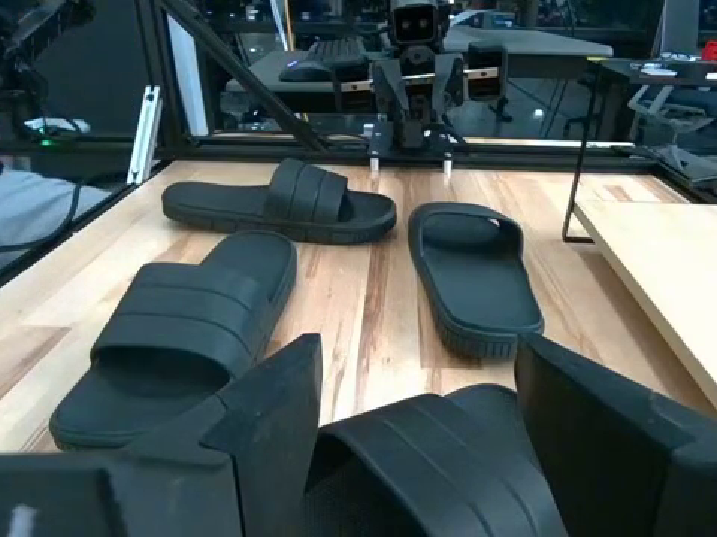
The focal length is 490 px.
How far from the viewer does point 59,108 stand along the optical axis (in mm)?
825

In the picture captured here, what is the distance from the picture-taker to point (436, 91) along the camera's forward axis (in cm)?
49.5

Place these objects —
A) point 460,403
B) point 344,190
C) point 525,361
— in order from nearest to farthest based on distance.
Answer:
point 525,361 < point 460,403 < point 344,190

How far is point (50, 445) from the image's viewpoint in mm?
278

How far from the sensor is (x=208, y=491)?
0.049 meters

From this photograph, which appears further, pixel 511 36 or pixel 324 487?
pixel 511 36

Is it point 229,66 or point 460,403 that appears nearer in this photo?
point 460,403

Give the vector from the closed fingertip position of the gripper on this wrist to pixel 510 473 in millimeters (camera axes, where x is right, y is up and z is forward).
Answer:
(46, -65, 85)

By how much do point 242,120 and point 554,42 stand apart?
0.739m

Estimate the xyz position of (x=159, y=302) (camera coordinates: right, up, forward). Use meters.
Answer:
(-0.123, -0.021, 0.305)

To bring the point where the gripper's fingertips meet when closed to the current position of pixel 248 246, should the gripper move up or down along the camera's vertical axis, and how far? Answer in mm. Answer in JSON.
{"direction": "up", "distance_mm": 38}

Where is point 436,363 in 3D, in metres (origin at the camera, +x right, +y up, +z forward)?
(0.056, -0.067, 0.339)

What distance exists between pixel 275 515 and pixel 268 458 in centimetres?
1.1

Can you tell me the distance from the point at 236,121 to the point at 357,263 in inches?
20.21

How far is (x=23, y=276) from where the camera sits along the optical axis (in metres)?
0.449

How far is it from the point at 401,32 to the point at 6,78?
60.2 centimetres

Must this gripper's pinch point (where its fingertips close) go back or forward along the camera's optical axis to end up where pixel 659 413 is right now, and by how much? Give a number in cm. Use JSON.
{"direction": "back", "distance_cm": 4.2}

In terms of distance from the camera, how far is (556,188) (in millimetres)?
651

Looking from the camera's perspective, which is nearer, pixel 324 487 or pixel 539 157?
pixel 324 487

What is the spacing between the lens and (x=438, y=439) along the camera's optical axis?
0.675 ft

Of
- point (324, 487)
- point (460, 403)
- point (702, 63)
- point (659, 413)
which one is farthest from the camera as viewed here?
point (702, 63)

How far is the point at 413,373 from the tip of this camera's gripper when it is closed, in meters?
0.229

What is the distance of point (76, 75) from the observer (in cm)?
81.4

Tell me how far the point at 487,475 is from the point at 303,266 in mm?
304

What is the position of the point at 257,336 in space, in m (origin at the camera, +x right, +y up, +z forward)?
(-0.066, -0.044, 0.320)

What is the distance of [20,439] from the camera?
11.16 inches
